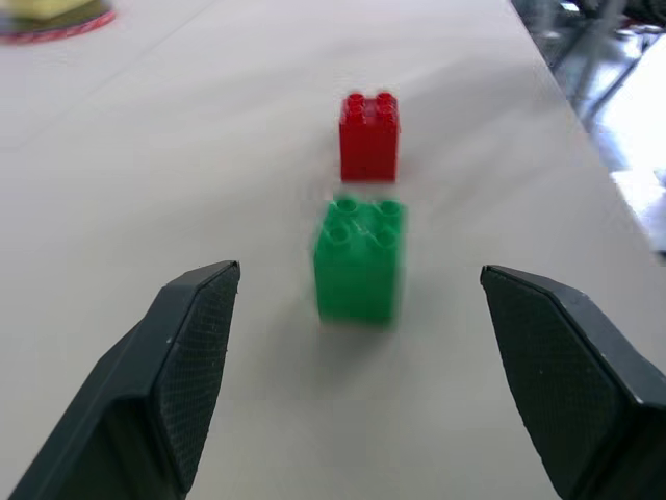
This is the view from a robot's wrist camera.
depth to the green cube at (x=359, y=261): 14.4 centimeters
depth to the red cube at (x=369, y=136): 22.6 centimeters
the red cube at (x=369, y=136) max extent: 5.1 centimeters
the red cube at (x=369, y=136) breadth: 3.3 centimeters
